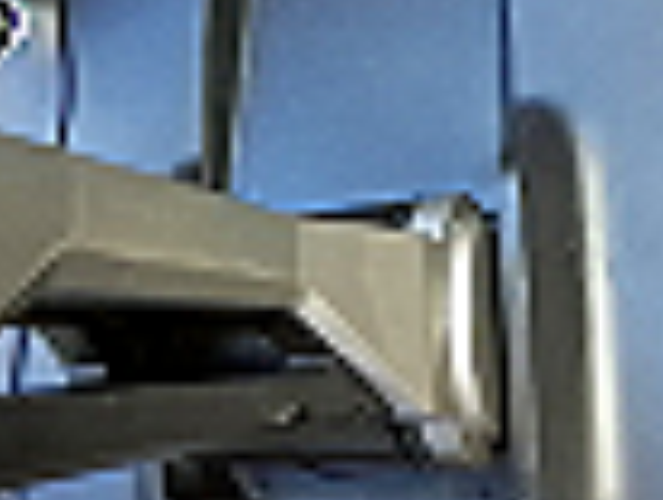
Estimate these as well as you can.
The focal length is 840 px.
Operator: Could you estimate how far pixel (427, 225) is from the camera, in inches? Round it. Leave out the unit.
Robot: 14
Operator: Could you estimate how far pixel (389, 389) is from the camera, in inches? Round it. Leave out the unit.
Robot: 13
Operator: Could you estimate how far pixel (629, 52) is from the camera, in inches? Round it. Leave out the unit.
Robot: 17
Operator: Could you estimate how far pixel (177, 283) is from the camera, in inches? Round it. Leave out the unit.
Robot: 9
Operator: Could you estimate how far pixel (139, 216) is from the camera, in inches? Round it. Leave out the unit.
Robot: 8
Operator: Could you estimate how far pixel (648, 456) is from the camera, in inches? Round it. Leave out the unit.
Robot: 15
